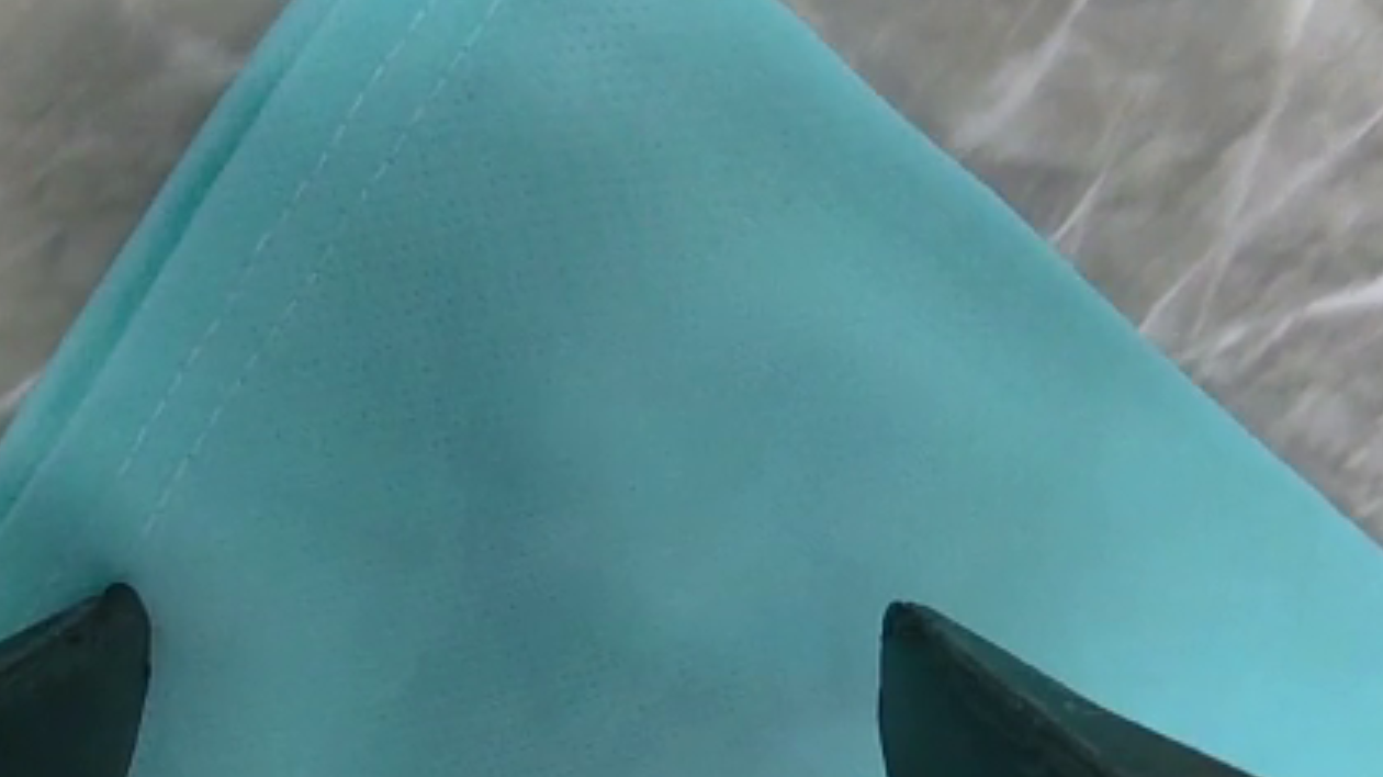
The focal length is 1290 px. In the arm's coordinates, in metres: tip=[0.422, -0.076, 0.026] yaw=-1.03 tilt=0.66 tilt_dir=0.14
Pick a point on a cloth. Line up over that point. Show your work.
Cloth: pixel (518, 413)
Spot straight below the gripper: (480, 588)
Error right in the image: about 0.004 m
Error up in the image: about 0.022 m
Image right, in the arm's axes = (cos(yaw), sin(yaw)) = (cos(-1.03), sin(-1.03)) = (0.515, -0.857)
Image up, in the arm's axes = (-sin(yaw), cos(yaw)) = (0.857, 0.515)
Move = error right * image right + error up * image up = 0.004 * (0.515, -0.857) + 0.022 * (0.857, 0.515) = (0.021, 0.008) m
Goal = tip + move = (0.422, -0.076) + (0.021, 0.008) = (0.443, -0.068) m
Length of the move = sqrt(0.021^2 + 0.008^2) = 0.022 m
Lined up already (within 0.02 m)? 0.022 >= 0.02, so no
